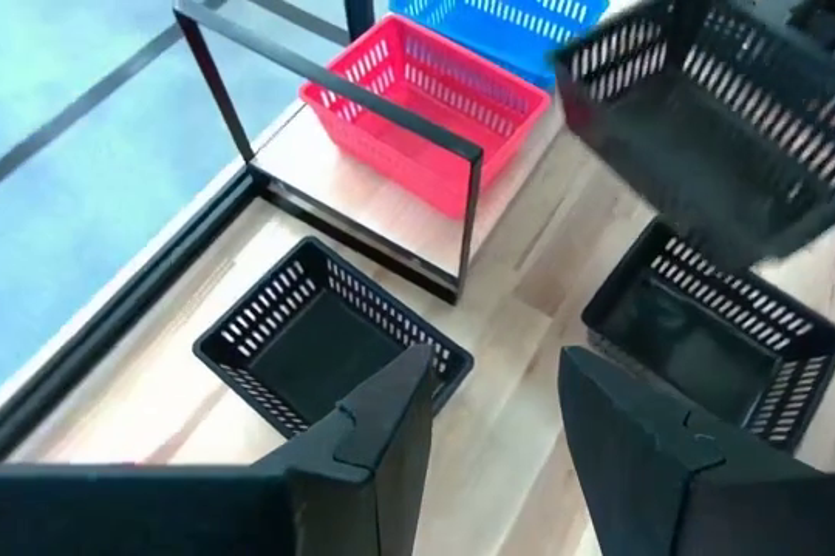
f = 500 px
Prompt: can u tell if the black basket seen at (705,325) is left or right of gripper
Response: right

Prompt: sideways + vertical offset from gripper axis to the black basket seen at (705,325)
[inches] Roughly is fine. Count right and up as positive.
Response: [7, -5]

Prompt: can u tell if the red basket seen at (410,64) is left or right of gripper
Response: left

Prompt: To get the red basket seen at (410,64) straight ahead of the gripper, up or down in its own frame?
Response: up

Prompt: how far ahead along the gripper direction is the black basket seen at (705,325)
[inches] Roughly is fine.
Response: 11

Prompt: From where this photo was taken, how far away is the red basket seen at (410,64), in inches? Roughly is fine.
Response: 17

